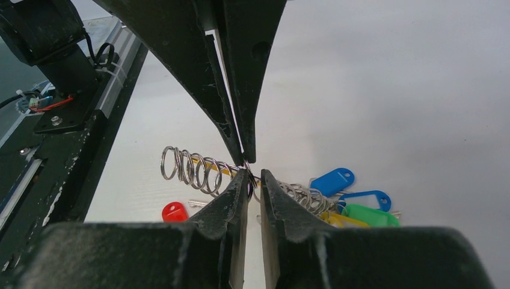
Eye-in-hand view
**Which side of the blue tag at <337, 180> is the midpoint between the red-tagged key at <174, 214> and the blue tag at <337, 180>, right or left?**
Left.

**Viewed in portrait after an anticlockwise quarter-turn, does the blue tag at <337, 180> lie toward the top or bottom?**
Top.

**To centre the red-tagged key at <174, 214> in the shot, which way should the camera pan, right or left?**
Left.

